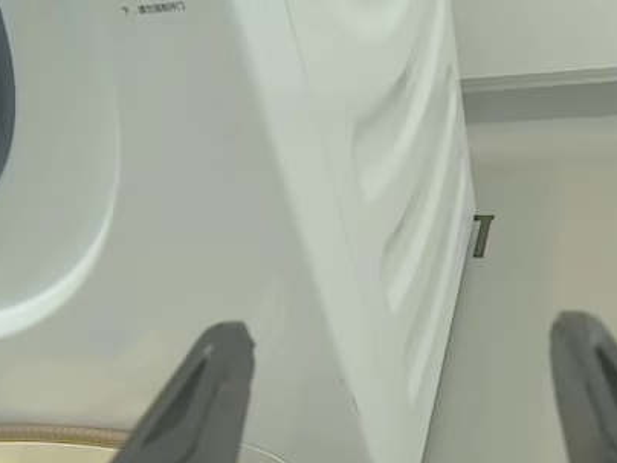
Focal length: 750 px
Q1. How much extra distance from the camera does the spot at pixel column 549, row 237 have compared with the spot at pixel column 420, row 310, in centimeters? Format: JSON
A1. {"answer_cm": 20.4}

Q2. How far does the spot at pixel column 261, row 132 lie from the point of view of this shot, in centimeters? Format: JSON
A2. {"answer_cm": 33.1}

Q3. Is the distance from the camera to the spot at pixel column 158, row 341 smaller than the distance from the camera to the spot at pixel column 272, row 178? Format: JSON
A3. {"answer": false}

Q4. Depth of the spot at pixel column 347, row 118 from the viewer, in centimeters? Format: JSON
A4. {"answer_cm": 41.4}

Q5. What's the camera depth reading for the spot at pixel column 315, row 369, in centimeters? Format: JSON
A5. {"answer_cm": 42.1}

